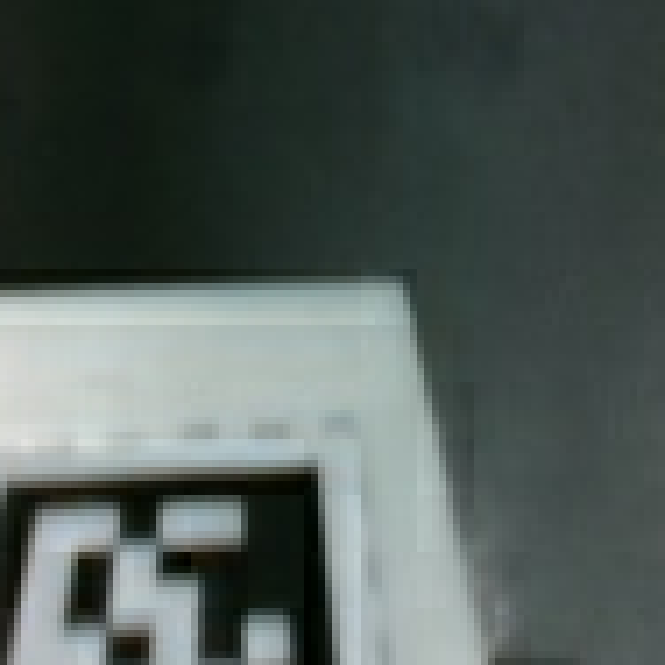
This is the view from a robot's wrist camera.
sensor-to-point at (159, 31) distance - 12.9 cm
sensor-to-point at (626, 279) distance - 14.2 cm
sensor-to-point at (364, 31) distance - 13.1 cm
